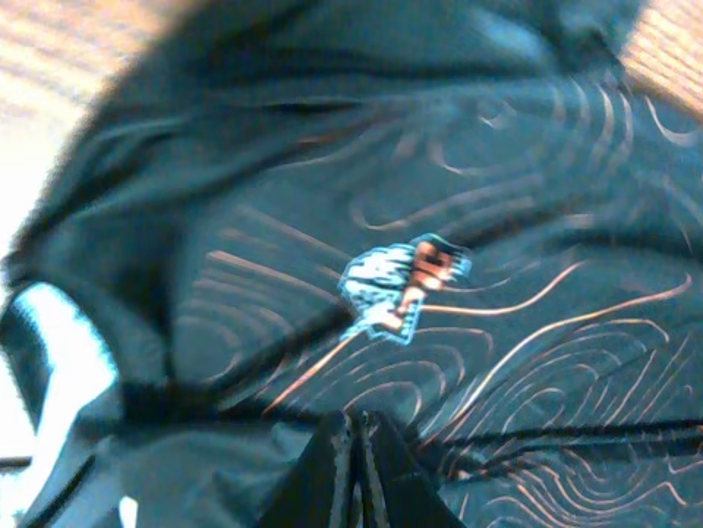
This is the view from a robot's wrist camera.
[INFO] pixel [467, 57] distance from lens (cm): 21.8
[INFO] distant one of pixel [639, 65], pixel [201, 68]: pixel [639, 65]
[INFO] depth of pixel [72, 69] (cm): 17.7
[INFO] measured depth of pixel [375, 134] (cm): 21.7
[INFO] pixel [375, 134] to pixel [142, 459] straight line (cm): 18.9
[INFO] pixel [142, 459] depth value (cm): 22.7
